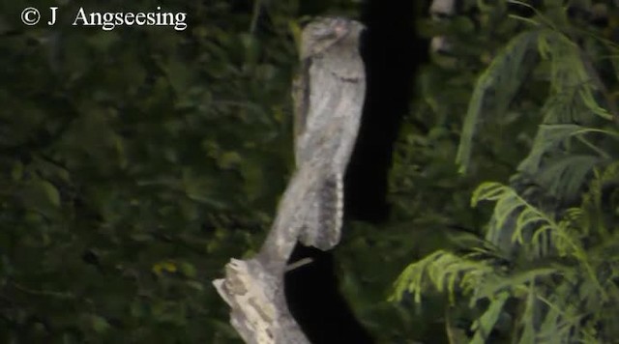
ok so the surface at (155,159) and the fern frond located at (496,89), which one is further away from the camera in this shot The surface at (155,159).
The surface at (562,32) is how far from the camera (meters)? 2.36 m.
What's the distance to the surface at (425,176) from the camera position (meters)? 3.04 m.
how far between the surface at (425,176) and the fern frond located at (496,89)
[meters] 0.48 m.
